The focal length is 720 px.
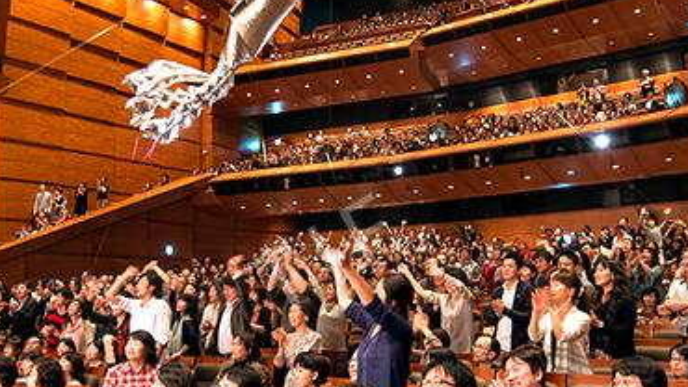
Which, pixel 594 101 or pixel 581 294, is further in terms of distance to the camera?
pixel 594 101

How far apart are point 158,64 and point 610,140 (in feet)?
35.9

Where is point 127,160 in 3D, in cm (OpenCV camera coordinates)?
(-492, -72, 1629)

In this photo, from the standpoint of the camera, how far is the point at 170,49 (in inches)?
695

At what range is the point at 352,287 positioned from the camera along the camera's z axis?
115 inches

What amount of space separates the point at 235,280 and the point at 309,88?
12.8 meters

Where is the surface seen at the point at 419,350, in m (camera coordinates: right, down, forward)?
(0.53, 1.12, 5.08)

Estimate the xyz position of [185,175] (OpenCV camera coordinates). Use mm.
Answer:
(-3935, -416, 17770)

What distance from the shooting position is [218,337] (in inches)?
223

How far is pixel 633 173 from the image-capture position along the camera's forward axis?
14.0m

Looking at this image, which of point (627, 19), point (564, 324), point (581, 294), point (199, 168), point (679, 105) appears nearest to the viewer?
point (564, 324)

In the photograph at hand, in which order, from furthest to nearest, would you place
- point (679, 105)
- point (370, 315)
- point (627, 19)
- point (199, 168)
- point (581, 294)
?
1. point (199, 168)
2. point (627, 19)
3. point (679, 105)
4. point (581, 294)
5. point (370, 315)

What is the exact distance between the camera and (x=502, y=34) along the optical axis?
15923 millimetres

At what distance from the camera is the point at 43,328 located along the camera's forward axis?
694cm

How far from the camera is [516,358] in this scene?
2614 mm

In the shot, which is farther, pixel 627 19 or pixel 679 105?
pixel 627 19

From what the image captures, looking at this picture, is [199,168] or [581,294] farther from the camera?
[199,168]

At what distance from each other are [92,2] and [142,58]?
1676 millimetres

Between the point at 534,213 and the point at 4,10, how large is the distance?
11706 mm

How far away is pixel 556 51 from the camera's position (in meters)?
16.3

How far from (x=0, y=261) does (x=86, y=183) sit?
3.51m

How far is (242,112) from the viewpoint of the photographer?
19.5 meters

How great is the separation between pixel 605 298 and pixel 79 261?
11.7m
